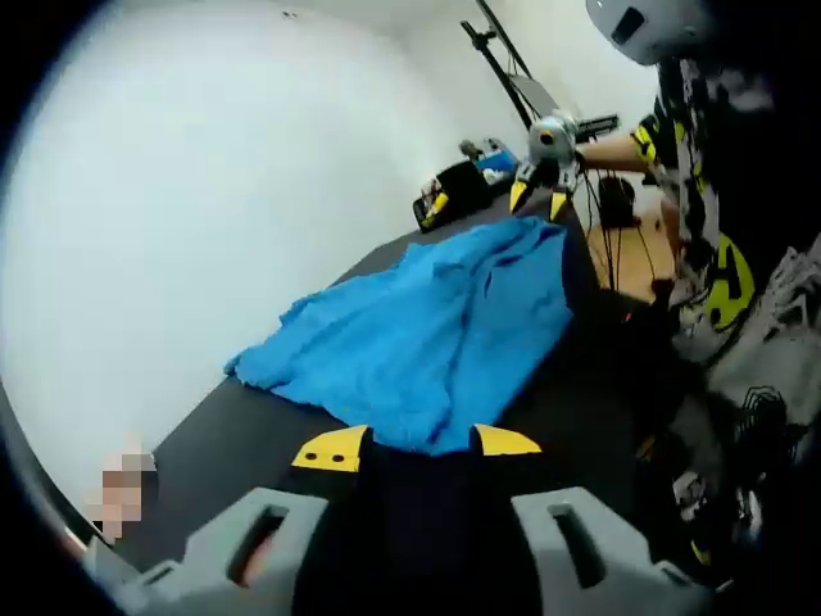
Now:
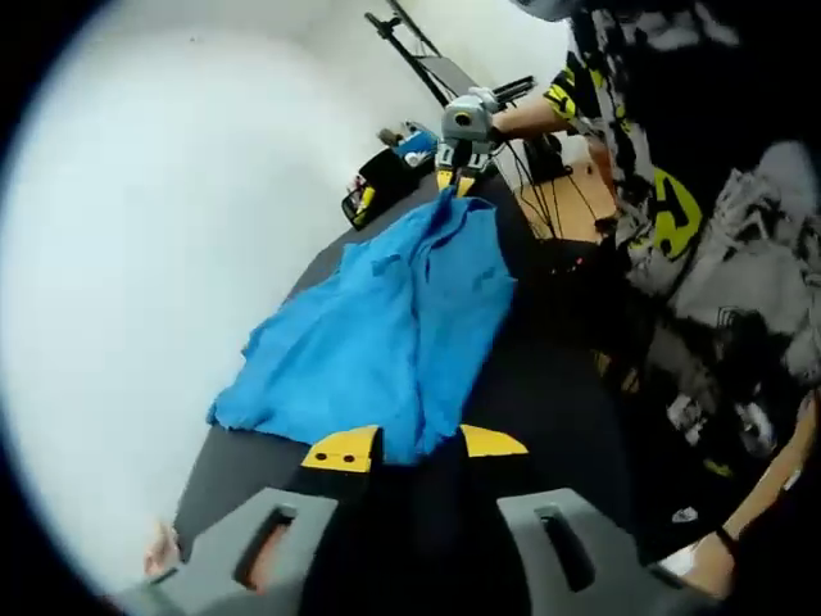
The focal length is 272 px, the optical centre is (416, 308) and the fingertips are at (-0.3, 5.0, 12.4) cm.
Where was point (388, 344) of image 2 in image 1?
[429, 343]
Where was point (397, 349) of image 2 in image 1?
[438, 350]
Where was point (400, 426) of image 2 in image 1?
[421, 421]
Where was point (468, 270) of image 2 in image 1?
[528, 292]
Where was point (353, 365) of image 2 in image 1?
[390, 354]
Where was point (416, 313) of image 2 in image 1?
[466, 322]
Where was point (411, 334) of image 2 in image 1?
[455, 339]
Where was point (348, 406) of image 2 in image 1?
[376, 390]
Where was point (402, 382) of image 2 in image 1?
[436, 381]
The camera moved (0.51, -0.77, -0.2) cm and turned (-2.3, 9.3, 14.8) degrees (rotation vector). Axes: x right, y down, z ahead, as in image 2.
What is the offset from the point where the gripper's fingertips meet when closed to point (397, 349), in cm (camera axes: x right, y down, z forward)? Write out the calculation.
Same point in image 1: (438, 350)
Lens distortion: small
With the camera's turn undone = (438, 350) rotated by (2.3, -9.3, -14.8) degrees = (403, 338)
Disparity in y = 338 - 349 = -11 px
Pixels from centre = 338 - 308 = 30 px
Depth = (focal length * move down - pixels from centre * move ahead) / disparity = (272 * (-0.77) - 30 * (-0.2)) / (-11) = (-209.44 - (-6)) / (-11) = -203.44 / (-11) = 18.5 cm
Right of the camera = (x - centre x) * depth / focal length = (397 - 416) * 18.5 / 272 = -1.3 cm
Down from the camera = (y - centre y) * depth / focal length = (349 - 308) * 18.5 / 272 = 2.8 cm
Offset = (right, down, depth) - fingertips = (-1.3, 2.8, 18.5) - (-0.3, 5.0, 12.4) = (-1.0, -2.2, 6.1) cm
Would the fingertips close on that exact spot? no
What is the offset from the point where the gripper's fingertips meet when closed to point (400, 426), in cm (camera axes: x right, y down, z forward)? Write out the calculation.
Same point in image 1: (421, 421)
Lens distortion: too large to triangulate
Depth by eye ~ 13.8 cm
Right of the camera ~ -0.8 cm
Down from the camera ~ 6.4 cm
Offset = (right, down, depth) - fingertips = (-0.8, 6.4, 13.8) - (-0.3, 5.0, 12.4) = (-0.5, 1.4, 1.4) cm
Would the fingertips close on that exact spot? maybe
